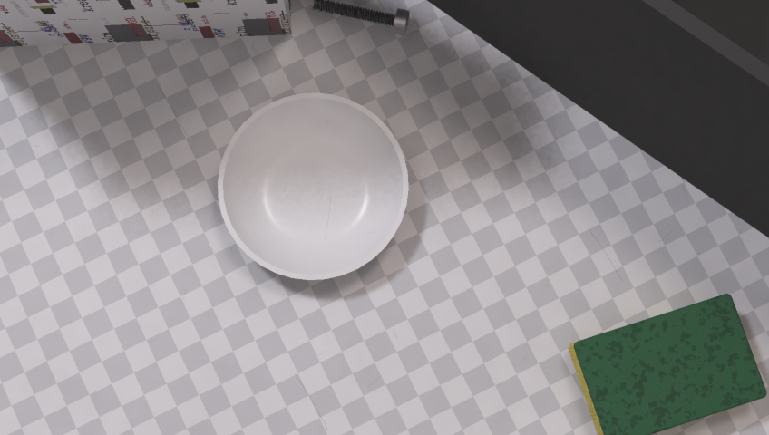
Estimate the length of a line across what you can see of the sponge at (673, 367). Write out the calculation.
Physical size ≈ 9.3 cm
Endpoints: (585, 397), (748, 343)
Size in the image = √((748 − 585)² + (397 − 343)²) = 172 px
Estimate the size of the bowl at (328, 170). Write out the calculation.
Physical size ≈ 10.5 cm
Endpoints: (246, 253), (379, 120)
Size in the image = √((379 − 246)² + (253 − 120)²) = 188 px
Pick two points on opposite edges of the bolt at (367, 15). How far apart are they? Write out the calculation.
Physical size ≈ 5.7 cm
Endpoints: (313, 4), (407, 23)
Size in the image = √((407 − 313)² + (23 − 4)²) = 96 px
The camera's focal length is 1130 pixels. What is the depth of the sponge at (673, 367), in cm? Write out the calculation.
Distance = focal length × physical size ÷ size in the image = 1130 × 9.3 ÷ 172 = 61.1 cm
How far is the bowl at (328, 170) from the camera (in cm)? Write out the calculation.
Distance = focal length × physical size ÷ size in the image = 1130 × 10.5 ÷ 188 = 63.1 cm
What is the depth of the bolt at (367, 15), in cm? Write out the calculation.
Distance = focal length × physical size ÷ size in the image = 1130 × 5.7 ÷ 96 = 67.1 cm
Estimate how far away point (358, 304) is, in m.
0.640
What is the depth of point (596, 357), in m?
0.611
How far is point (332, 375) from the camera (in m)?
0.634
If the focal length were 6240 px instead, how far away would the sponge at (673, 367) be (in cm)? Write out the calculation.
Distance = focal length × physical size ÷ size in the image = 6240 × 9.3 ÷ 172 = 337.4 cm
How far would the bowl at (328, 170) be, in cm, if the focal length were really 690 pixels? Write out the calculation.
Distance = focal length × physical size ÷ size in the image = 690 × 10.5 ÷ 188 = 38.5 cm
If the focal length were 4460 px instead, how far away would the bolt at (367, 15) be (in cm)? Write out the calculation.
Distance = focal length × physical size ÷ size in the image = 4460 × 5.7 ÷ 96 = 264.8 cm
